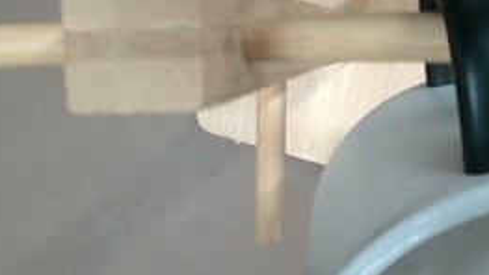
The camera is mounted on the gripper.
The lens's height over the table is 0.461 m.
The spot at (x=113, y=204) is 0.000 m above the table.
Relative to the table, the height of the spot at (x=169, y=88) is 0.341 m.
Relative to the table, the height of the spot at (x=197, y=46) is 0.341 m.
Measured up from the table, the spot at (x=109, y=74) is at 0.340 m.
